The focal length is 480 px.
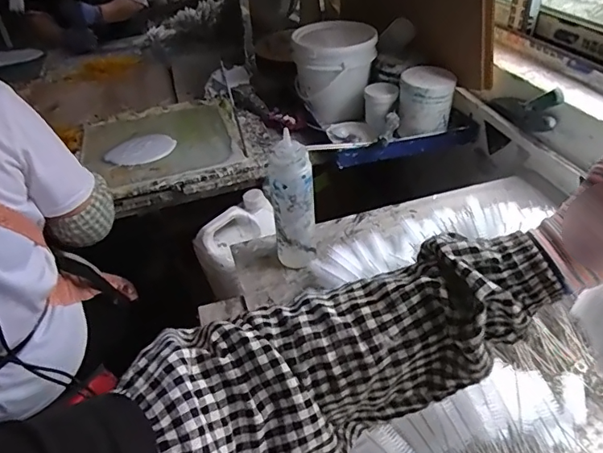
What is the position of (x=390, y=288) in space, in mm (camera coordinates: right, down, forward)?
(59, 41, 327)

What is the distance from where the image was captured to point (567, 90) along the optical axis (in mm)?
810

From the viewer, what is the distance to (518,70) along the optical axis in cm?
88.2

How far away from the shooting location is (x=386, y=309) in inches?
12.68

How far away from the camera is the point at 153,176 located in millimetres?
969

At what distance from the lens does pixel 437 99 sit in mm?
963

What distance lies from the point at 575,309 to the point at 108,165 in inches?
34.93

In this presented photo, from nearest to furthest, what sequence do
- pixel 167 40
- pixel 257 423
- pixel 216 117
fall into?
pixel 257 423 → pixel 216 117 → pixel 167 40

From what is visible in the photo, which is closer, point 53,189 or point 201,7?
point 53,189

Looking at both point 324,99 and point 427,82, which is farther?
point 324,99

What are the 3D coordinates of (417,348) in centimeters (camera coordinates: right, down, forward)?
(7.6, 7.9, 32.3)

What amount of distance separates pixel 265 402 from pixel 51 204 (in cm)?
49.4

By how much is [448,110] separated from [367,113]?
0.18 m

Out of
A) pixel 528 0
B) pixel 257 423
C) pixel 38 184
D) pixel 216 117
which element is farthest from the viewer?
pixel 216 117

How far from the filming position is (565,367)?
52.3cm

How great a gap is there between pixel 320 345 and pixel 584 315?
0.23 m

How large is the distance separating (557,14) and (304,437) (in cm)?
90.1

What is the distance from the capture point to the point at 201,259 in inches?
38.36

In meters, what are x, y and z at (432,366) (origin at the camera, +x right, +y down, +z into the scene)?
(0.090, 0.096, 0.342)

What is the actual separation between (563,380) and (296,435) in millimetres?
332

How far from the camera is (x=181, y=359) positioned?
29.7cm

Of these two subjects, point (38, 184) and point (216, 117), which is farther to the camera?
point (216, 117)

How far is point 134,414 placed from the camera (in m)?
0.28
